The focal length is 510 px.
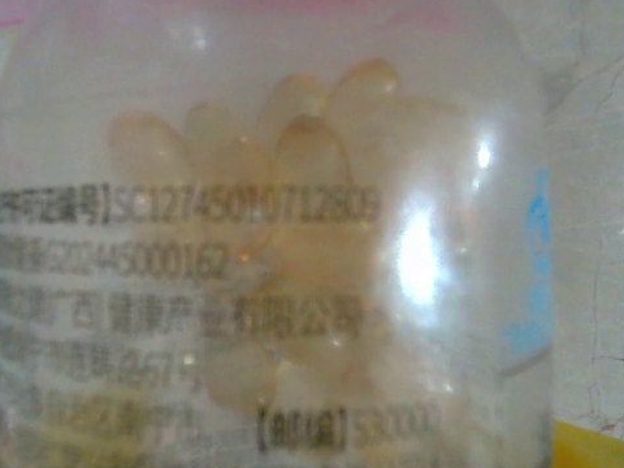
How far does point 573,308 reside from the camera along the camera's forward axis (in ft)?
0.35

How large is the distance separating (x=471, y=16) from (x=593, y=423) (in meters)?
0.09

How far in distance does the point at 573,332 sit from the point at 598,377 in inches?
0.51

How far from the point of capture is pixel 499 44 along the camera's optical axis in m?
0.09

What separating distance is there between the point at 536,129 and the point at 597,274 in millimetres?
32

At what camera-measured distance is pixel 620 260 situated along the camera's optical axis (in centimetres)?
10.1

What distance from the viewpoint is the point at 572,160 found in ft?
0.31

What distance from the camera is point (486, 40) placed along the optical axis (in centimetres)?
8.7

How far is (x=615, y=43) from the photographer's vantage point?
0.08 metres

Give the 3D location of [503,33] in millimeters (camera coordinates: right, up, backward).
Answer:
(32, 34, -86)

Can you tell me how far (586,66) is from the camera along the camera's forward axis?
0.09 metres

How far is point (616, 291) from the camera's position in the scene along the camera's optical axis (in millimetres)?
104

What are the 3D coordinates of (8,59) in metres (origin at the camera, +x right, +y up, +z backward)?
(-0.070, 0.040, -0.111)

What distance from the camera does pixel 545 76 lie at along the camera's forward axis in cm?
8.8

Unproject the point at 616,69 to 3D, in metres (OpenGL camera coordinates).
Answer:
(0.049, 0.027, -0.086)

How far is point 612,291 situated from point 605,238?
0.039 feet
